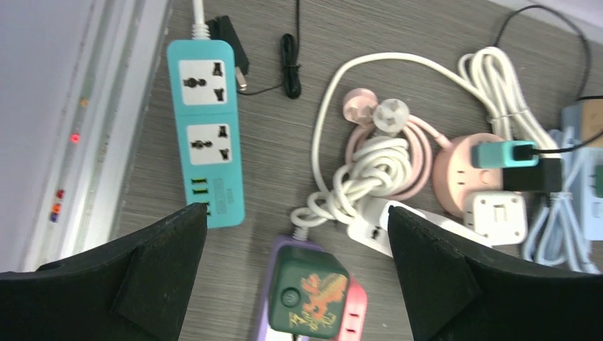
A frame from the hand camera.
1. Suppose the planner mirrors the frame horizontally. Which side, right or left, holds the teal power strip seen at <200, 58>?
right
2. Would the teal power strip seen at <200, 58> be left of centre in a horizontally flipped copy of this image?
no
